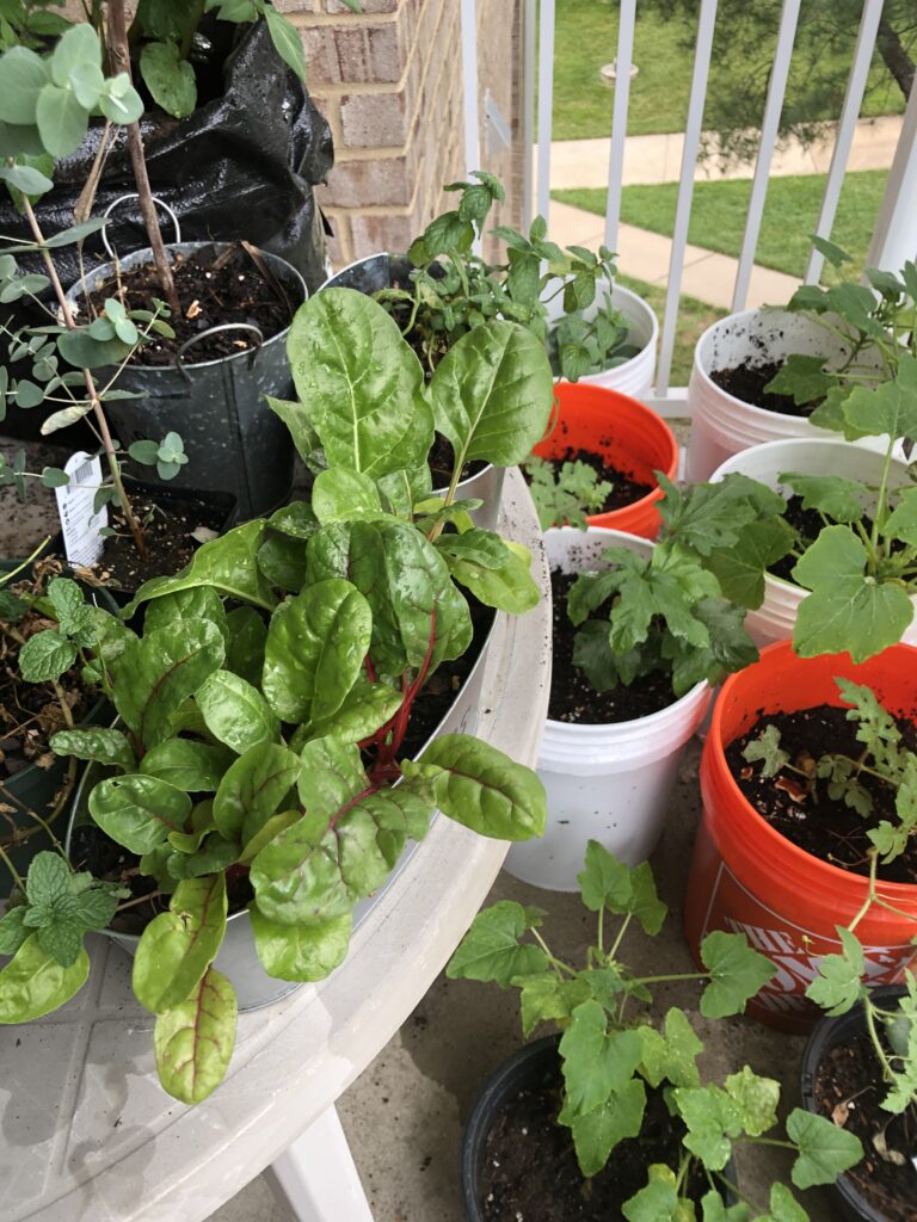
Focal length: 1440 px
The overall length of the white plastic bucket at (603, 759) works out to 0.43 meters.
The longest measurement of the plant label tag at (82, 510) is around 0.10 meters.
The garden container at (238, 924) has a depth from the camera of 0.92 meters.
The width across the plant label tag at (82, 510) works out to 0.04 meters.
